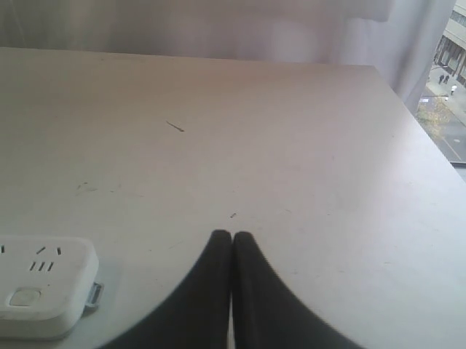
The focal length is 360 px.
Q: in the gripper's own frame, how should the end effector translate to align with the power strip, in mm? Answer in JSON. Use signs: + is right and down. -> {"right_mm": -122, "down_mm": 85}
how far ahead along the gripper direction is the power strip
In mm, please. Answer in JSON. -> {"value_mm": 102}
